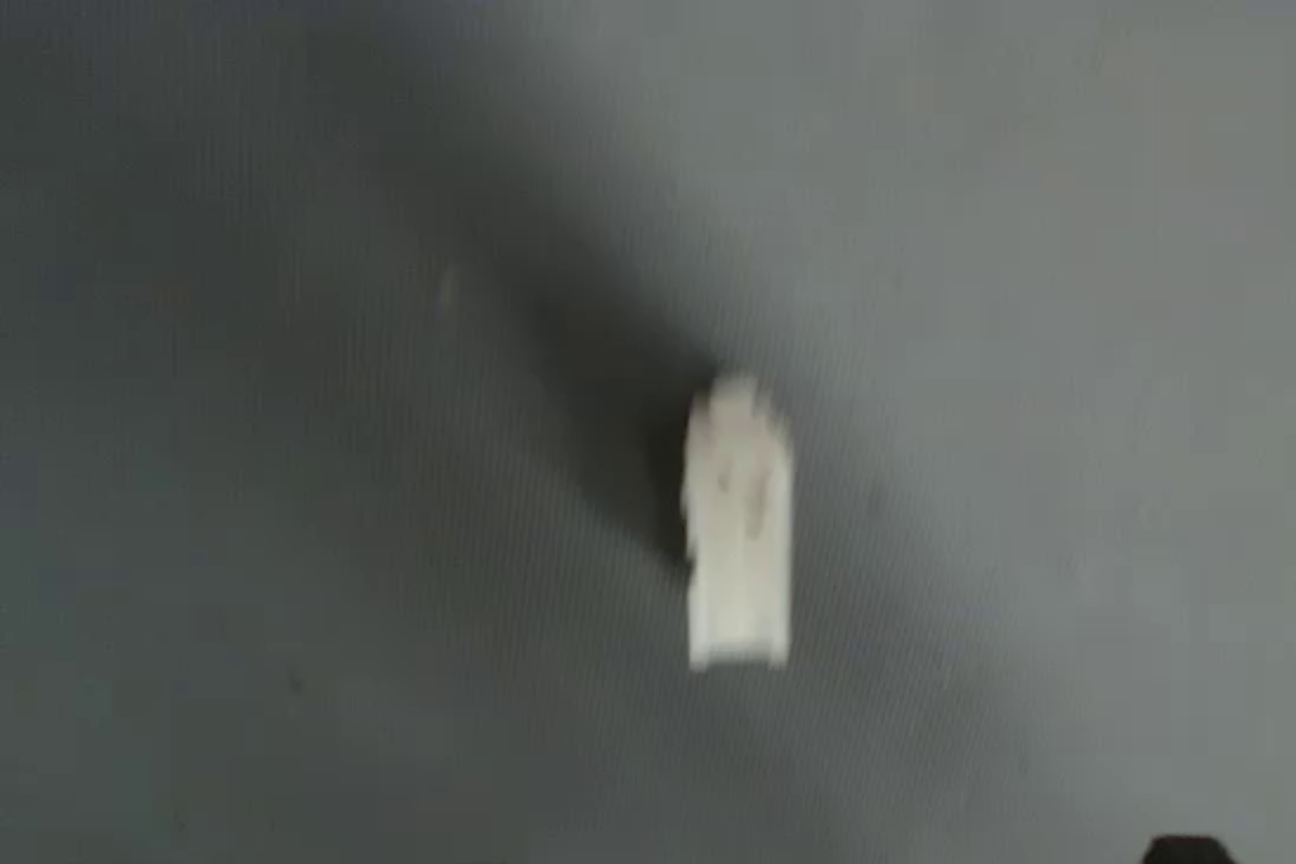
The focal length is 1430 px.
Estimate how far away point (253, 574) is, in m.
0.191
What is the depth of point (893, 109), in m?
0.171
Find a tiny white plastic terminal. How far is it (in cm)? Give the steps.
Pixel: (737, 522)
Edge pixels: (685, 521), (792, 521)
Span in pixels = 792 - 685 = 107 px
Real span ~ 1.3 cm
Distance from the camera = focal length * real span / span in pixels = 1430 * 1.3 / 107 = 17.4 cm
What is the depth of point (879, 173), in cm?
17.4
